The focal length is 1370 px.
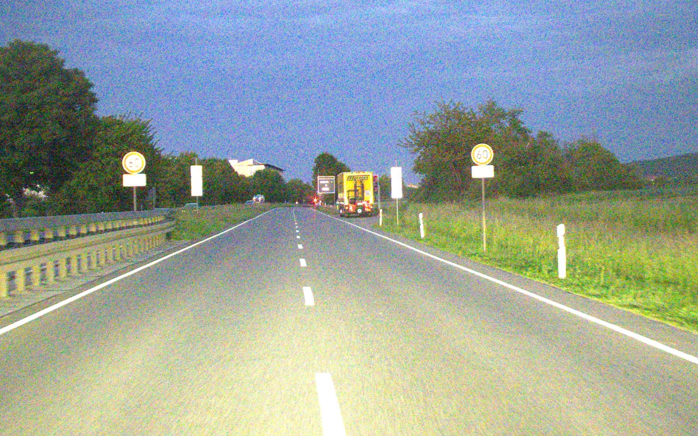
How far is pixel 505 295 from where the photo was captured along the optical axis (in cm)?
2128

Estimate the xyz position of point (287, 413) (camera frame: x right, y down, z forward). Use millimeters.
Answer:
(-442, 1382, 9761)

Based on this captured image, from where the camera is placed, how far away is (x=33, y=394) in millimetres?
10752

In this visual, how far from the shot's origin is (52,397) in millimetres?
10503

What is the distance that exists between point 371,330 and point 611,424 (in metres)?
6.75

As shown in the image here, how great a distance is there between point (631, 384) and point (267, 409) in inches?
128

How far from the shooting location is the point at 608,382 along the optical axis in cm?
1139

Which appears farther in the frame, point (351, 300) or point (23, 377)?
point (351, 300)

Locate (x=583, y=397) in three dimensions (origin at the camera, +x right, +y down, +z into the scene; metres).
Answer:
(1.80, 1.37, 10.52)

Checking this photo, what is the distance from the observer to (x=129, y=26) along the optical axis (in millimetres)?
37401

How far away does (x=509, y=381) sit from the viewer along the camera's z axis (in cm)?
1146

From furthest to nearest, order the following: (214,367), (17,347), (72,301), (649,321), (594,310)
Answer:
(72,301) → (594,310) → (649,321) → (17,347) → (214,367)

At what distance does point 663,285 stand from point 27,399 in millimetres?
13330

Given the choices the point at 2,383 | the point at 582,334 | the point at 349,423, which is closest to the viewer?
the point at 349,423

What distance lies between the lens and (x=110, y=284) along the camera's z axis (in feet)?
78.0

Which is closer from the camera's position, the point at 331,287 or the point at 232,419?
the point at 232,419

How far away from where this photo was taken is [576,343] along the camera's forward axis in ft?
47.4

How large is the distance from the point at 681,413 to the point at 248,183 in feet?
223

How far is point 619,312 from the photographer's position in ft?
60.9

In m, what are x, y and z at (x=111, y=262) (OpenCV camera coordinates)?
(-5.35, 1.00, 30.85)

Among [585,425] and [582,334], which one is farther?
[582,334]

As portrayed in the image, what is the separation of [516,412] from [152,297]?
11.8m

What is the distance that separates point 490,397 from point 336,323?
6.30 metres
